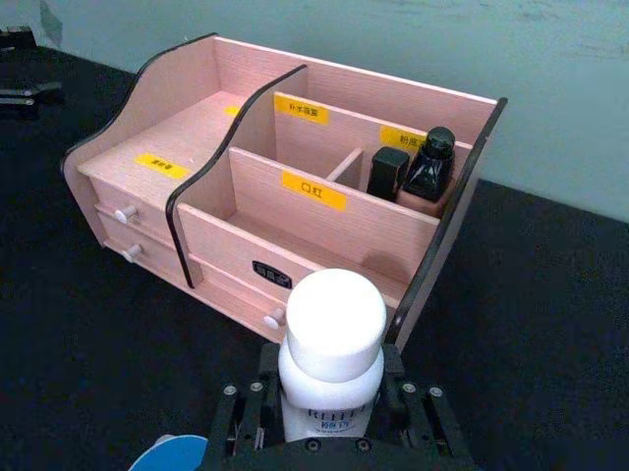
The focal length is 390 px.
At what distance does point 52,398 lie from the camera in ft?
0.82

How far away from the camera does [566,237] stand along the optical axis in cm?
37.1

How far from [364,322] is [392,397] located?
3.4cm

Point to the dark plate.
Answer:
(272, 274)

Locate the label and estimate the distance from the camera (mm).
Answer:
[313,189], 261 mm

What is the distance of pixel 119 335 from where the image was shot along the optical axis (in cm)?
28.6

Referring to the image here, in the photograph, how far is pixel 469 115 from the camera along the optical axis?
0.29m

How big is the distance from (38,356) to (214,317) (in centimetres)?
12.4

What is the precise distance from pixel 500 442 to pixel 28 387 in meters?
0.31

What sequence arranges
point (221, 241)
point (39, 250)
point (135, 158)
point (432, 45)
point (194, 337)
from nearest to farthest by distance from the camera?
1. point (221, 241)
2. point (194, 337)
3. point (135, 158)
4. point (39, 250)
5. point (432, 45)

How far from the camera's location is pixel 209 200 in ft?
0.94

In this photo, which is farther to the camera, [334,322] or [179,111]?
[179,111]

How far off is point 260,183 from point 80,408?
0.19m

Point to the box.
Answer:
[393,98]

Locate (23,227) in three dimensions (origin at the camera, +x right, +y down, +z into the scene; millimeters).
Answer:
(-278, -8, 369)

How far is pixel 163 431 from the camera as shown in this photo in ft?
0.78

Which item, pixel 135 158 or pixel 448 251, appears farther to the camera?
pixel 448 251

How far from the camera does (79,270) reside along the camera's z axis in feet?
1.09

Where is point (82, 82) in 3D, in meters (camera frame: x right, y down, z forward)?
(-0.370, -0.247, 0.617)

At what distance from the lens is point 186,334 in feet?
0.94

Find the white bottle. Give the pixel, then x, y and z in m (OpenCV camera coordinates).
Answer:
[333,339], at (0.007, 0.032, 0.120)
